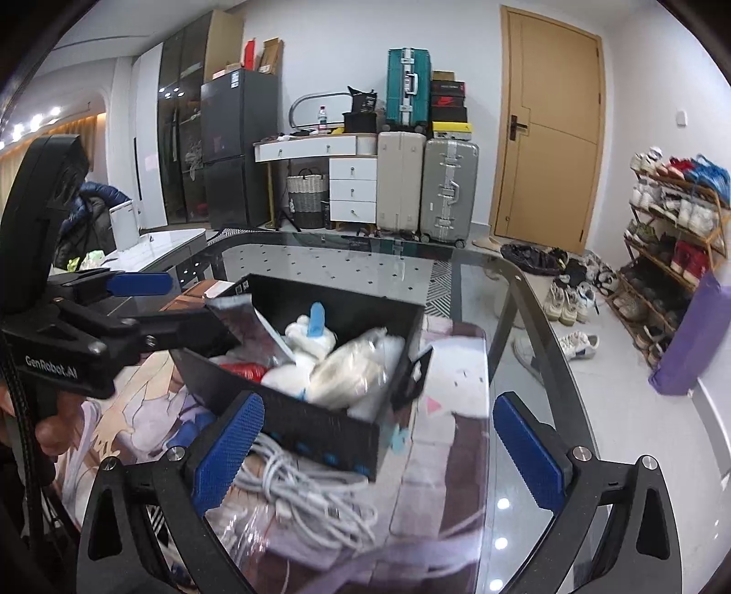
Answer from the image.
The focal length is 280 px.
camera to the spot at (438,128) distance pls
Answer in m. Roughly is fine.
1.5

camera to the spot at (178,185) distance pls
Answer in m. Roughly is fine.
2.1

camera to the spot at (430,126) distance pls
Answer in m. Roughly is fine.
1.5

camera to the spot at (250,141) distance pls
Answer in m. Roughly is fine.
1.8

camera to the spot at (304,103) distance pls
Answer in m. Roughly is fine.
1.8

